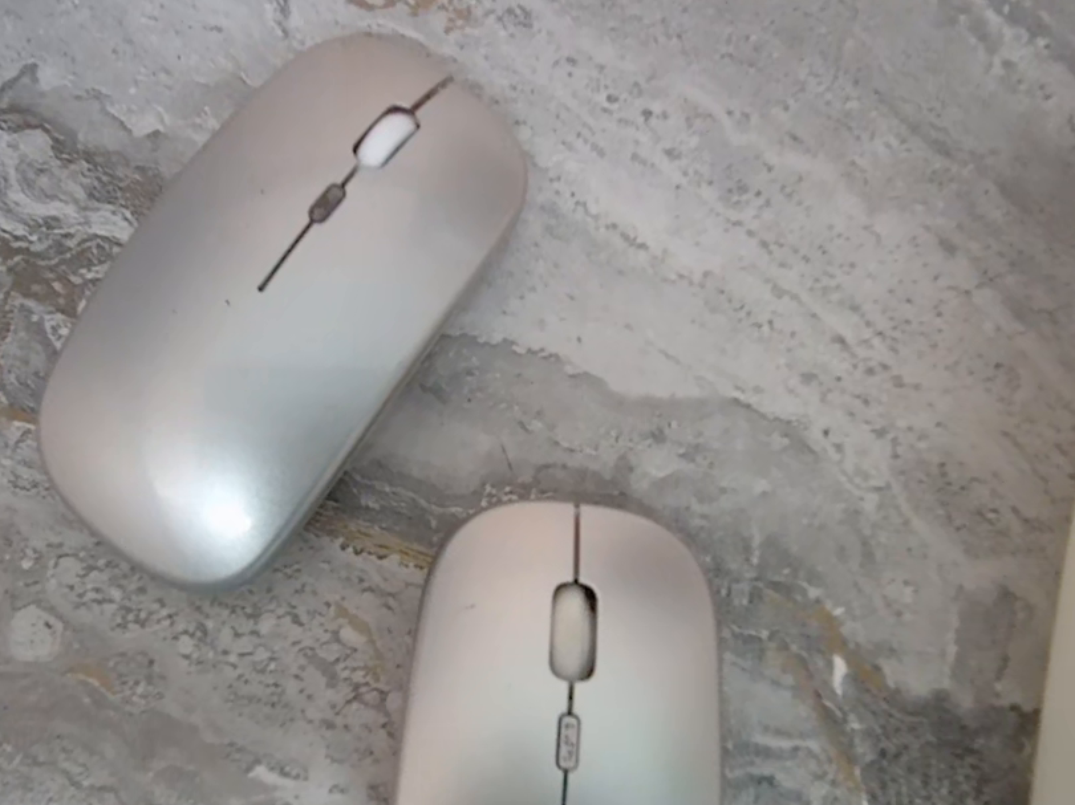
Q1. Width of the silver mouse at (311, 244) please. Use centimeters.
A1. 5.4 centimeters

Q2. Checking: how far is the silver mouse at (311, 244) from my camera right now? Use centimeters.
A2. 16.0 centimeters

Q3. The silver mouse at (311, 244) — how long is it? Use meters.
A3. 0.108 meters

